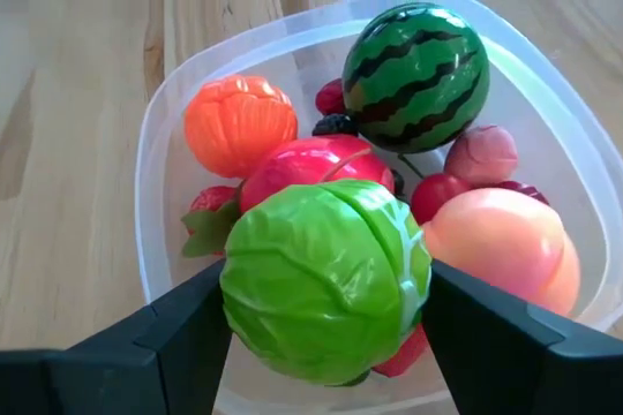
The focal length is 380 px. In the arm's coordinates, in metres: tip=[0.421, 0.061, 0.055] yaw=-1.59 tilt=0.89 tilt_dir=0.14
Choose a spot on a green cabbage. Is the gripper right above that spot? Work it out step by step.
Green cabbage: pixel (324, 280)
Going straight down, the gripper lands at: (328, 273)
Error right in the picture: about 0.003 m
Error up in the picture: about -0.014 m
Picture right, in the arm's axes = (cos(yaw), sin(yaw)) = (cos(-1.59), sin(-1.59)) = (-0.019, -1.000)
Picture up, in the arm's axes = (-sin(yaw), cos(yaw)) = (1.000, -0.019)
Move = error right * picture right + error up * picture up = 0.003 * (-0.019, -1.000) + (-0.014) * (1.000, -0.019) = (-0.014, -0.003) m
Goal = tip + move = (0.421, 0.061) + (-0.014, -0.003) = (0.407, 0.058) m
Length of the move = sqrt((-0.014)^2 + (-0.003)^2) = 0.014 m
Lined up (within 0.02 m)? 0.014 < 0.02, so yes
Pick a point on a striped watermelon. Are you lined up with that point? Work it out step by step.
Striped watermelon: pixel (415, 76)
Going straight down, the gripper lands at: (328, 273)
Error right in the picture: about 0.036 m
Error up in the picture: about 0.071 m
Picture right, in the arm's axes = (cos(yaw), sin(yaw)) = (cos(-1.59), sin(-1.59)) = (-0.019, -1.000)
Picture up, in the arm's axes = (-sin(yaw), cos(yaw)) = (1.000, -0.019)
Move = error right * picture right + error up * picture up = 0.036 * (-0.019, -1.000) + 0.071 * (1.000, -0.019) = (0.070, -0.037) m
Goal = tip + move = (0.421, 0.061) + (0.070, -0.037) = (0.491, 0.024) m
Length of the move = sqrt(0.070^2 + (-0.037)^2) = 0.079 m
Lined up (within 0.02 m)? 0.079 >= 0.02, so no
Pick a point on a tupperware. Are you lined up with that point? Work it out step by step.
Tupperware: pixel (164, 127)
Going straight down, the gripper lands at: (328, 273)
Error right in the picture: about -0.096 m
Error up in the picture: about 0.111 m
Picture right, in the arm's axes = (cos(yaw), sin(yaw)) = (cos(-1.59), sin(-1.59)) = (-0.019, -1.000)
Picture up, in the arm's axes = (-sin(yaw), cos(yaw)) = (1.000, -0.019)
Move = error right * picture right + error up * picture up = -0.096 * (-0.019, -1.000) + 0.111 * (1.000, -0.019) = (0.113, 0.094) m
Goal = tip + move = (0.421, 0.061) + (0.113, 0.094) = (0.534, 0.155) m
Length of the move = sqrt(0.113^2 + 0.094^2) = 0.147 m
Lined up (within 0.02 m)? 0.147 >= 0.02, so no
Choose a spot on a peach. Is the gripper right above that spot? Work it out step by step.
Peach: pixel (501, 244)
Going straight down, the gripper lands at: (328, 273)
Error right in the picture: about 0.051 m
Error up in the picture: about 0.007 m
Picture right, in the arm's axes = (cos(yaw), sin(yaw)) = (cos(-1.59), sin(-1.59)) = (-0.019, -1.000)
Picture up, in the arm's axes = (-sin(yaw), cos(yaw)) = (1.000, -0.019)
Move = error right * picture right + error up * picture up = 0.051 * (-0.019, -1.000) + 0.007 * (1.000, -0.019) = (0.006, -0.051) m
Goal = tip + move = (0.421, 0.061) + (0.006, -0.051) = (0.427, 0.010) m
Length of the move = sqrt(0.006^2 + (-0.051)^2) = 0.051 m
Lined up (within 0.02 m)? 0.051 >= 0.02, so no
